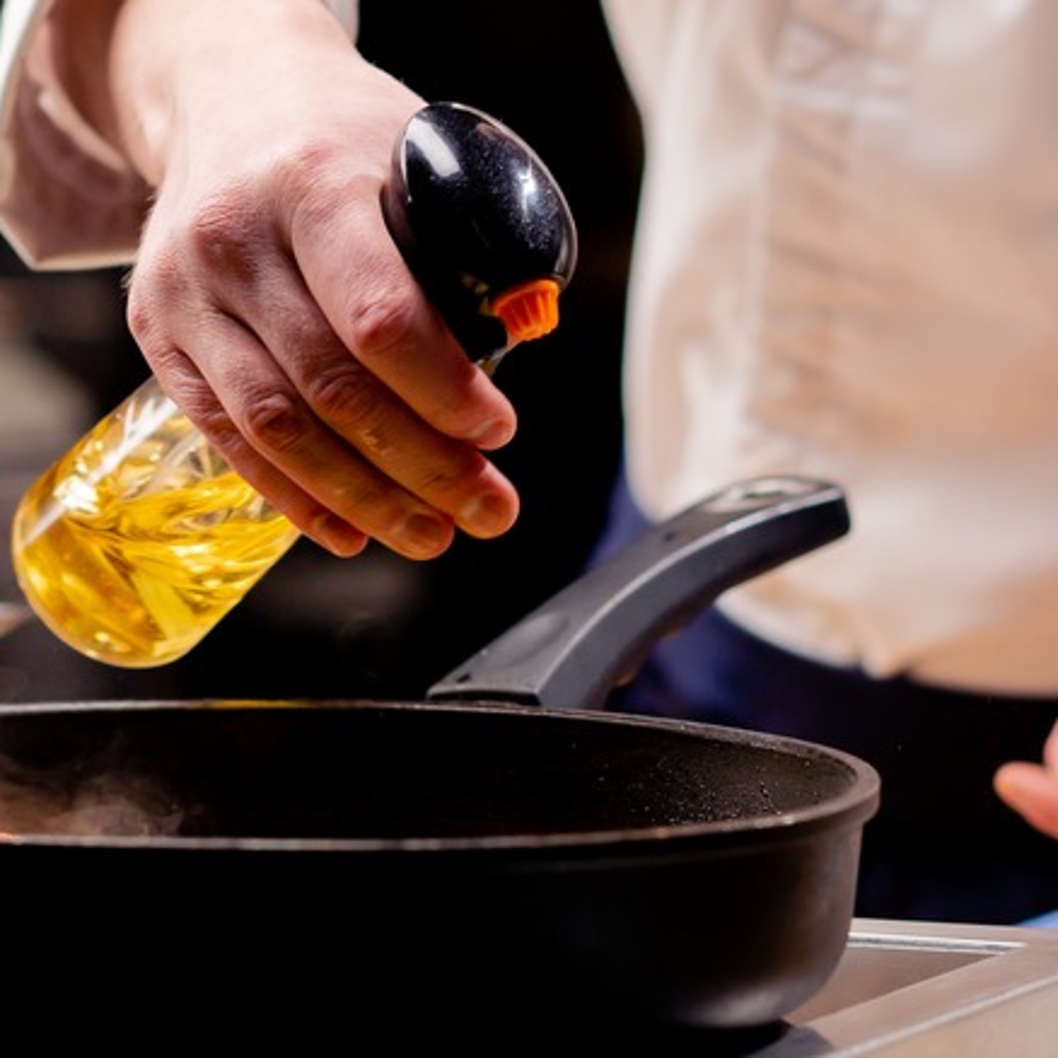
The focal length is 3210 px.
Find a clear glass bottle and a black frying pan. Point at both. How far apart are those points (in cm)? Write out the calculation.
Clear glass bottle: at (189, 506), depth ≈ 77.5 cm
Black frying pan: at (235, 846), depth ≈ 55.8 cm
Difference across the image ≈ 6.2 cm
Depth difference = 77.5 − 55.8 = 21.7 cm
Distance = √(difference across the image² + depth difference²) = √(6.2² + 21.7²) = 22.6 cm
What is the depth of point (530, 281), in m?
0.631
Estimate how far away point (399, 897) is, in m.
0.559
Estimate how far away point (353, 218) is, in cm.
66.4
